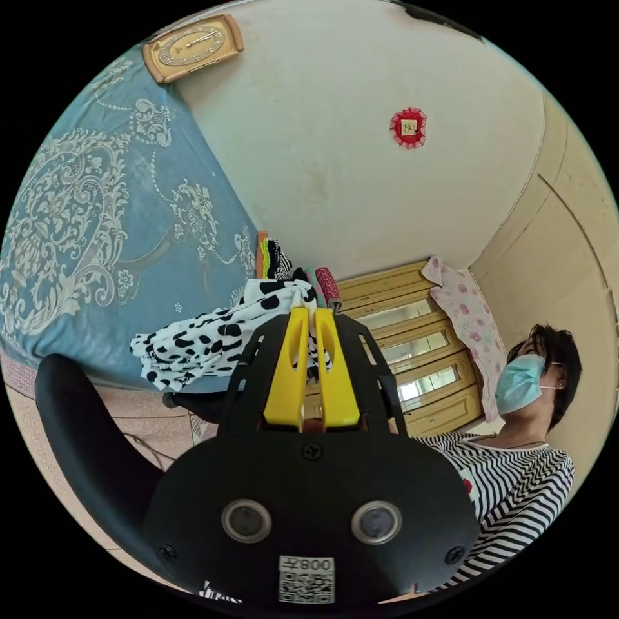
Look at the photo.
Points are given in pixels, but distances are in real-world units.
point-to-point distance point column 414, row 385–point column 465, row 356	0.66m.
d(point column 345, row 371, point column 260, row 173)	1.23m.
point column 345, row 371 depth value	0.08m.
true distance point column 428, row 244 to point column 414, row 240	0.29m.
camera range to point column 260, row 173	0.88m.
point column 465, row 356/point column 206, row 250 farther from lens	Point column 465, row 356.
